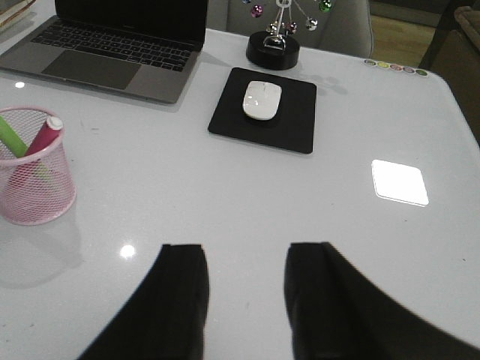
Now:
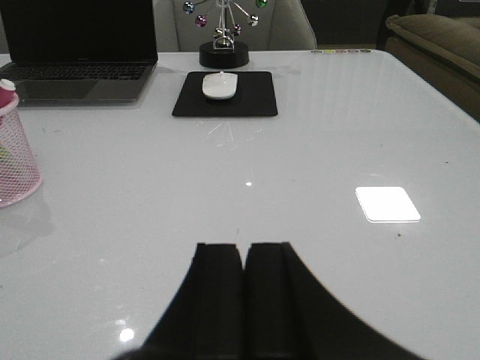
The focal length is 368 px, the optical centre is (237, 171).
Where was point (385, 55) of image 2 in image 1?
[440, 83]
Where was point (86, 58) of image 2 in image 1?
[132, 28]
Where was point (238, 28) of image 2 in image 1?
[293, 27]
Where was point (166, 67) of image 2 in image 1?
[210, 55]
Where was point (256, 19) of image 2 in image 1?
[315, 23]
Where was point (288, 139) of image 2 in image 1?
[316, 188]
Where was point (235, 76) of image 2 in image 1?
[279, 90]
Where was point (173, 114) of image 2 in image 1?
[209, 129]
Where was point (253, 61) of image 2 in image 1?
[301, 63]
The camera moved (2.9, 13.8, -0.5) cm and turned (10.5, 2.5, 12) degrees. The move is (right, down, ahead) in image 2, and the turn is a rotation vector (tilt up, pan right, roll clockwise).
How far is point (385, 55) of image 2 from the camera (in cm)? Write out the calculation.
In image 1: (440, 83)
Lens distortion: small
Corrected for the turn = (440, 83) rotated by (-10.5, -2.5, -12) degrees = (399, 117)
Parallax in y = 117 − 55 = 62 px
Pixels from centre = 117 − 171 = -54 px
Depth = (focal length × move down − pixels from centre × move ahead) ÷ parallax = (368 × 13.8 − (-54) × (-0.5)) ÷ 62 = (5078.4 − 27) ÷ 62 = 5051.4 ÷ 62 = 81.5 cm
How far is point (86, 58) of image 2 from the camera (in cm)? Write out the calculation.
In image 1: (132, 28)
Lens distortion: small
Corrected for the turn = (132, 28) rotated by (-10.5, -2.5, -12) degrees = (100, 125)
Parallax in y = 125 − 58 = 67 px
Pixels from centre = 125 − 171 = -46 px
Depth = (focal length × move down − pixels from centre × move ahead) ÷ parallax = (368 × 13.8 − (-46) × (-0.5)) ÷ 67 = (5078.4 − 23) ÷ 67 = 5055.4 ÷ 67 = 75.5 cm
